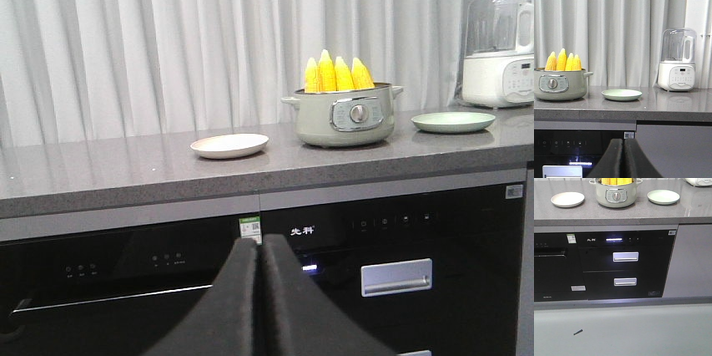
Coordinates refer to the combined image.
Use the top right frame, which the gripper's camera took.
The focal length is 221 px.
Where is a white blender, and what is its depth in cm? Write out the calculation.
Location: (676, 59)
Edge pixels: (675, 91), (676, 28)
Apparent size = √((676 − 675)² + (91 − 28)²) = 63 px
Physical size ≈ 36.1 cm
Distance = focal length × physical size / apparent size = 221 × 36.1 / 63 = 126.6 cm
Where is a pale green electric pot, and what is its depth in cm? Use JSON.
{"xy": [558, 84], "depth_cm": 91.8}
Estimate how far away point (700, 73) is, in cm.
146.3
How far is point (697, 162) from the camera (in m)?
0.920
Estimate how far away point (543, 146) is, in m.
0.893
